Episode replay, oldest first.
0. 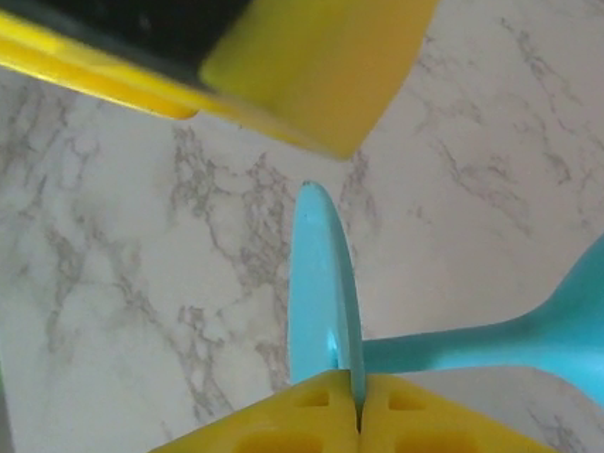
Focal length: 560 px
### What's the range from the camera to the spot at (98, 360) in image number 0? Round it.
0.26 meters

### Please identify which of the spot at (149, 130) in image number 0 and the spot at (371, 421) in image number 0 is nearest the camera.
the spot at (371, 421) in image number 0

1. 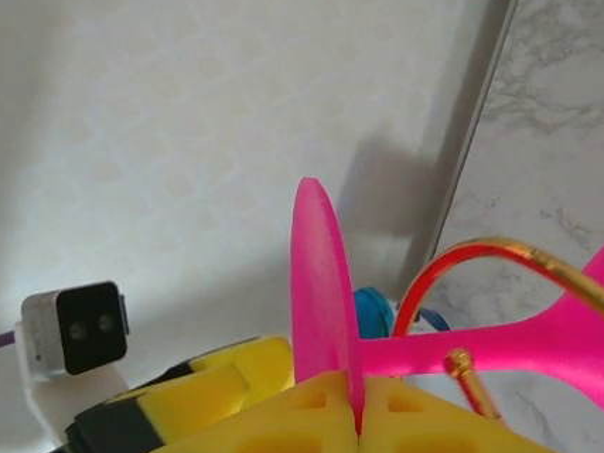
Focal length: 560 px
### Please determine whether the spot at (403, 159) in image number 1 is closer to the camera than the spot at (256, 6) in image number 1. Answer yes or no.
no

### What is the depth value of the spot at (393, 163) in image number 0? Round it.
0.33 meters

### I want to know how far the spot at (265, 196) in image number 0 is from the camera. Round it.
0.32 meters

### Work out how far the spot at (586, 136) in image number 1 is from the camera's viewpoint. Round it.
0.49 meters

